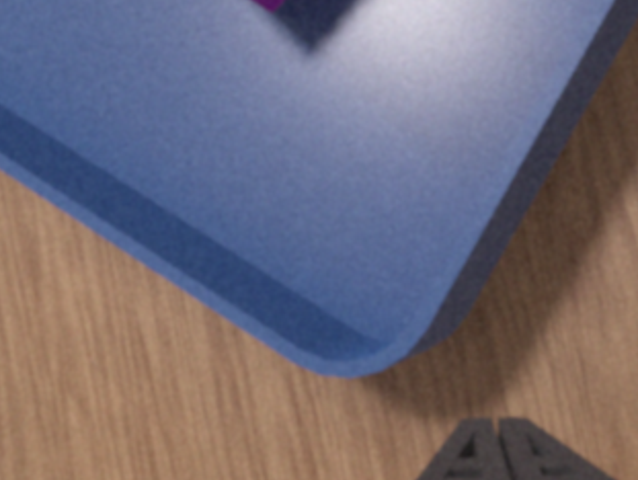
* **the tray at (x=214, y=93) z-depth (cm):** 25
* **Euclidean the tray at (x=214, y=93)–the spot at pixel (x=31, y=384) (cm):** 11
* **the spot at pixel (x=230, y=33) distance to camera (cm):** 25
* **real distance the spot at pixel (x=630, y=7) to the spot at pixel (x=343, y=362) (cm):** 11
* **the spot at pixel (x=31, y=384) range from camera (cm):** 27
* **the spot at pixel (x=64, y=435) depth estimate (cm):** 27
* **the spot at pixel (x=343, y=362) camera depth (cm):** 19
